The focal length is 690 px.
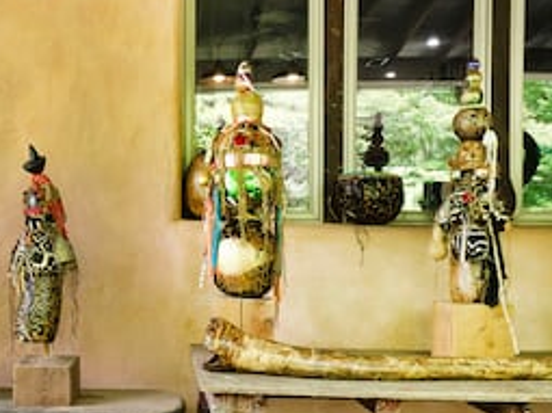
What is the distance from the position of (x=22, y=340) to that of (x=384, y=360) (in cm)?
131

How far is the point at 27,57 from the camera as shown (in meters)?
2.93

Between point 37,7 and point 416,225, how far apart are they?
193 centimetres

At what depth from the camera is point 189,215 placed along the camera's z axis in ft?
10.2

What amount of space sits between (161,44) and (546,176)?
183cm

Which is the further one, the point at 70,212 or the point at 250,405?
the point at 70,212

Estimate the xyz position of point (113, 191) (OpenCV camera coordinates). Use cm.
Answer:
(-72, -7, 297)

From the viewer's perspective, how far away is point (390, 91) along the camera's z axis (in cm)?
333

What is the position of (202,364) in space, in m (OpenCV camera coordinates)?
(-0.26, 0.55, 2.38)

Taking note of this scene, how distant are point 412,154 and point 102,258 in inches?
58.5

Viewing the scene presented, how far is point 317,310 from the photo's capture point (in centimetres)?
308

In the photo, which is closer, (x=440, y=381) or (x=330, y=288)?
(x=440, y=381)

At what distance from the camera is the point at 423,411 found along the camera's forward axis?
123 inches

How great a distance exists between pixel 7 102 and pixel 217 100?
3.18ft

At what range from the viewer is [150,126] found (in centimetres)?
301

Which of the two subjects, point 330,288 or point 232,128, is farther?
point 330,288

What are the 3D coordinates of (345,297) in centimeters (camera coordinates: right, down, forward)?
(29, 40, 310)

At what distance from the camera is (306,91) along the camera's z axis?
10.8 ft

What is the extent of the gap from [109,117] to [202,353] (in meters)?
1.11

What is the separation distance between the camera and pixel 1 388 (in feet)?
9.02

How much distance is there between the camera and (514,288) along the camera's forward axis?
3.20 metres
